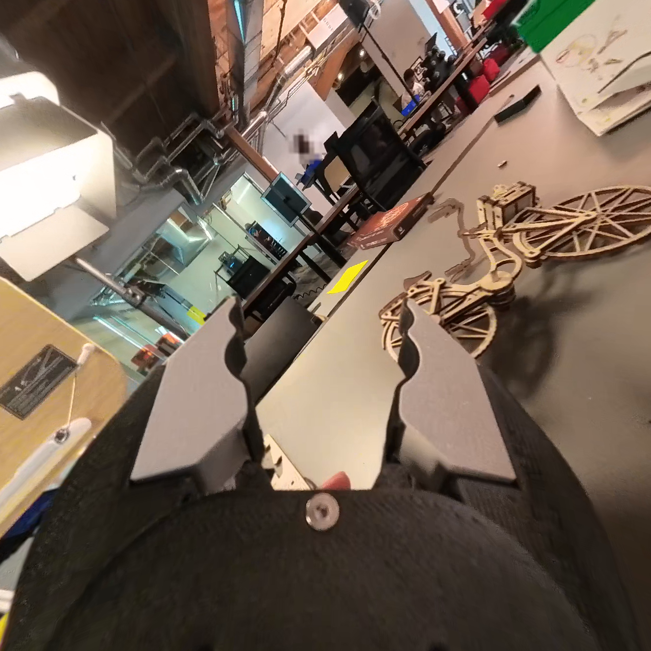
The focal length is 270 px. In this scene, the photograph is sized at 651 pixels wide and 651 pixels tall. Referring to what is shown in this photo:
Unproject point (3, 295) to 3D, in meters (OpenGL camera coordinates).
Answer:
(-0.351, 0.033, -0.298)

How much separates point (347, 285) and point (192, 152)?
5.79m

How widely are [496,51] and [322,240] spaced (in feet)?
18.47

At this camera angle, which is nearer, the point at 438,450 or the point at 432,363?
the point at 438,450

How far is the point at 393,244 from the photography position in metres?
0.46

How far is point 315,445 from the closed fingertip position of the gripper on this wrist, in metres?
0.15

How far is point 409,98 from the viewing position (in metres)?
4.66

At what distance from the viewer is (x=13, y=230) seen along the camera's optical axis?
49.6 cm

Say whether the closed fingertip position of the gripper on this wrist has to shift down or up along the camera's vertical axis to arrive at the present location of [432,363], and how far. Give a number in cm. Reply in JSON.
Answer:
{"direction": "down", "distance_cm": 2.8}

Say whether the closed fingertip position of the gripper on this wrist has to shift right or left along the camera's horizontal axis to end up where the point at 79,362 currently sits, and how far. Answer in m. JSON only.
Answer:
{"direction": "left", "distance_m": 0.260}

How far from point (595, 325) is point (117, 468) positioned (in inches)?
7.66

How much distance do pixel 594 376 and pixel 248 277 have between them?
327.1 cm

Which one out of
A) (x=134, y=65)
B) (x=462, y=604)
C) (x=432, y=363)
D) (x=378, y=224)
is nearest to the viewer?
(x=462, y=604)

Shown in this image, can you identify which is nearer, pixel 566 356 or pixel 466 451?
pixel 466 451

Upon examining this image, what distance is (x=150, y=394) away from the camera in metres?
0.08

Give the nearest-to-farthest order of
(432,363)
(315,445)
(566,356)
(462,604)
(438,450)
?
1. (462,604)
2. (438,450)
3. (432,363)
4. (566,356)
5. (315,445)

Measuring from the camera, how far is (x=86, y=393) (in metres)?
0.29

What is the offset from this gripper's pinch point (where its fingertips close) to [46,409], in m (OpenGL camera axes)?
(-0.288, -0.101, -0.130)

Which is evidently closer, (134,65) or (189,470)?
(189,470)

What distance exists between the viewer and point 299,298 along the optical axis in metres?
3.06

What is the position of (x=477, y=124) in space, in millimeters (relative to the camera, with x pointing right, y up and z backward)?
(320, 424, -576)

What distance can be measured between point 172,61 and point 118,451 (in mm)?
4879

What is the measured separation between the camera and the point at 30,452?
27.1 centimetres

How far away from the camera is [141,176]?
12.505 ft

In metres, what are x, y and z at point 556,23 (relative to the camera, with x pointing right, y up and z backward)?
(0.292, 0.382, -0.346)

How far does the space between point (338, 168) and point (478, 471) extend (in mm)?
2851

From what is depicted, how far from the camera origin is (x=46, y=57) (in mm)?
2493
